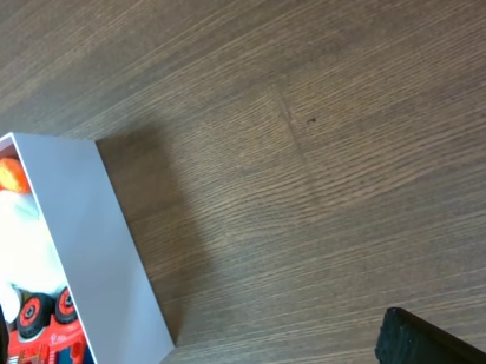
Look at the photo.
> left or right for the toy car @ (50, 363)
That's left.
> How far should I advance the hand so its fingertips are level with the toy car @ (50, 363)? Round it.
About 12 cm along the axis.
